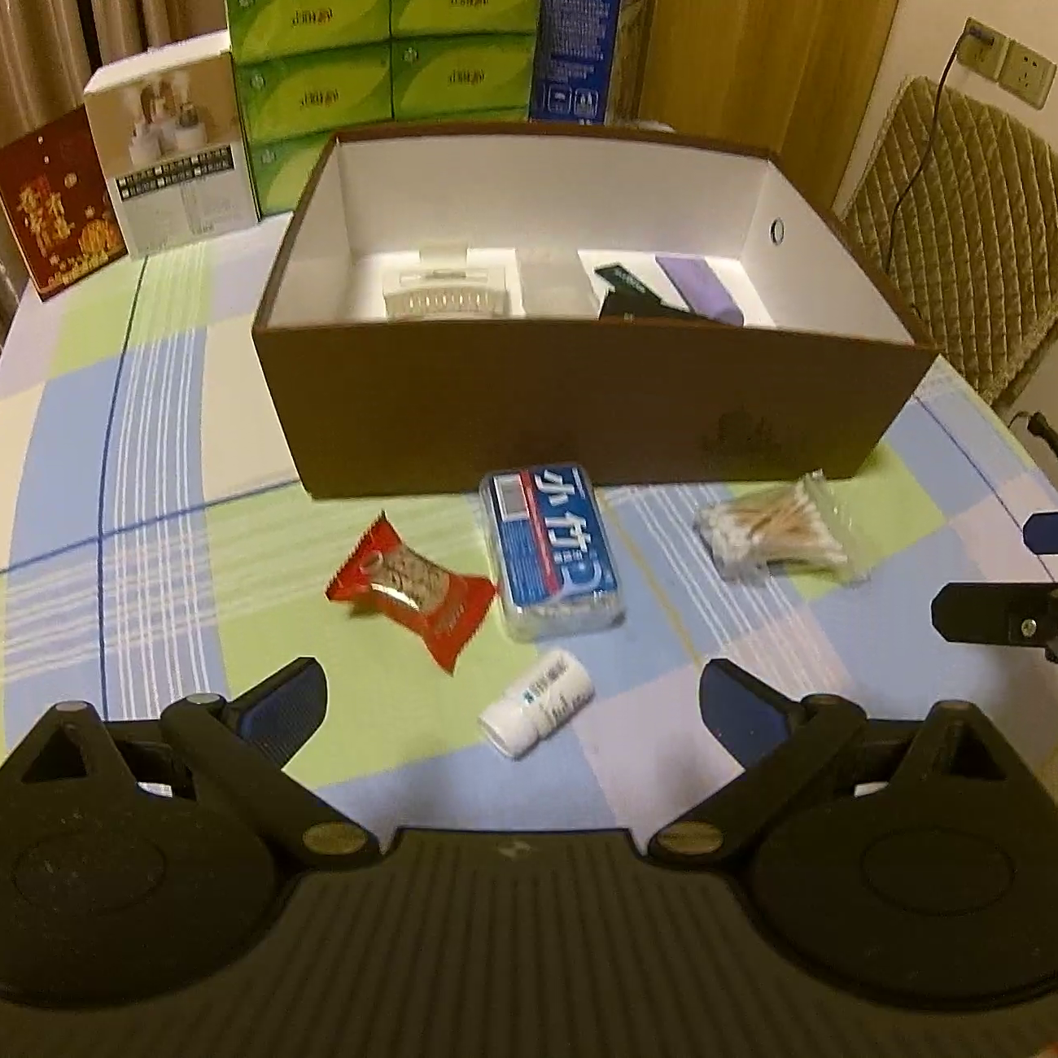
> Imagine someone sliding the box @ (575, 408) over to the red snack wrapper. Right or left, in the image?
left
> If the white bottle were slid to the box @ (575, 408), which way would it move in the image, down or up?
up
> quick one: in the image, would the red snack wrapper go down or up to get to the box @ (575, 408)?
up
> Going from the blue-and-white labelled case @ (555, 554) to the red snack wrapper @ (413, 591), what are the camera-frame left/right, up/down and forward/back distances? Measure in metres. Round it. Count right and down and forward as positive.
-0.06, 0.02, -0.01
